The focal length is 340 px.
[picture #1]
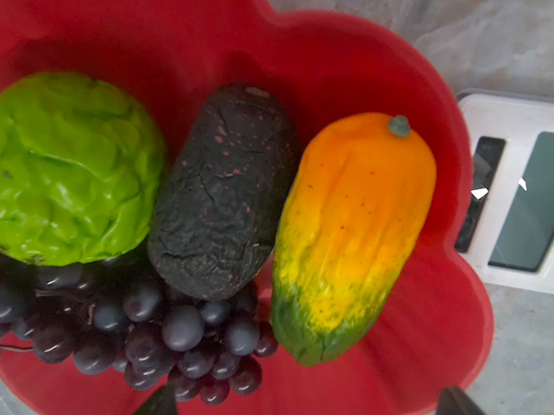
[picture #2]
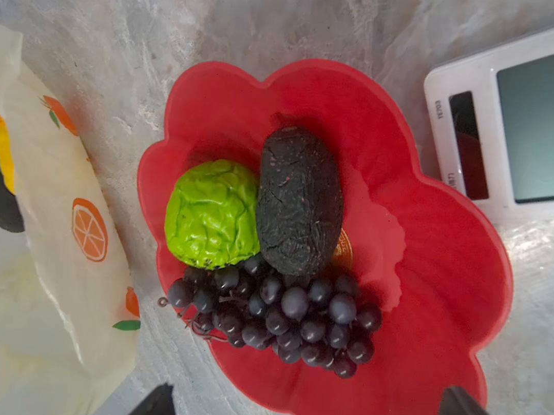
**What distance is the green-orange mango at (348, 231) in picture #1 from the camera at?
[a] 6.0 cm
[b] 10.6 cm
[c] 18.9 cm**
b

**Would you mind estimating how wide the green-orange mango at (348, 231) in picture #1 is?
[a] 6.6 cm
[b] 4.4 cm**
b

